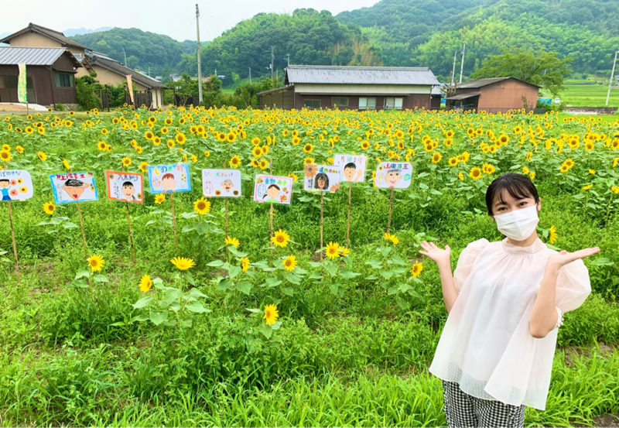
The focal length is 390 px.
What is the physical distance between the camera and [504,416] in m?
1.62

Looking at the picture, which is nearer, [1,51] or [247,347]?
[247,347]

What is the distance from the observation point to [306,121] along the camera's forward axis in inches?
394

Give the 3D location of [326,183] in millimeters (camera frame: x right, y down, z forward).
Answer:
(163, -282, 3678)

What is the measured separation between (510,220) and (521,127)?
29.5 ft

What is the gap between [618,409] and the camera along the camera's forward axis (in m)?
2.24

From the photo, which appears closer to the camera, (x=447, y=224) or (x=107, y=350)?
(x=107, y=350)

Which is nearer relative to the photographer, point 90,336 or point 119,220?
point 90,336

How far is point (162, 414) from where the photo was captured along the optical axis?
2051 millimetres

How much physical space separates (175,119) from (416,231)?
899 centimetres

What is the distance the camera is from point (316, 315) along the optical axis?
9.72 ft

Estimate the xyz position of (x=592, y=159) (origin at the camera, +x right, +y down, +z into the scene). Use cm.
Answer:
(431, -83, 600)

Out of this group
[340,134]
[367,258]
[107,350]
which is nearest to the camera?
[107,350]

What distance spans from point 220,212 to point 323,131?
4.92 meters

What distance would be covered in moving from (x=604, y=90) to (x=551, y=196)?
83441 millimetres

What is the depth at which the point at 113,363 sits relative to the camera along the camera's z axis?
2.44m

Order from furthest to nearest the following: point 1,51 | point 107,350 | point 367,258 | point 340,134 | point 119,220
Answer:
point 1,51 > point 340,134 > point 119,220 > point 367,258 > point 107,350

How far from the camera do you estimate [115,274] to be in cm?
350

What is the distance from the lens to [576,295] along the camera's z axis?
144cm

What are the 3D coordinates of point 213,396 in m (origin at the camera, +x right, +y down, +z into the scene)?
(-0.53, 1.01, 2.17)

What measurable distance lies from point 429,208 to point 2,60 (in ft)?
93.4

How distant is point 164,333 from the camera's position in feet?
8.09

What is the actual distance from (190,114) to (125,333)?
9.07 metres
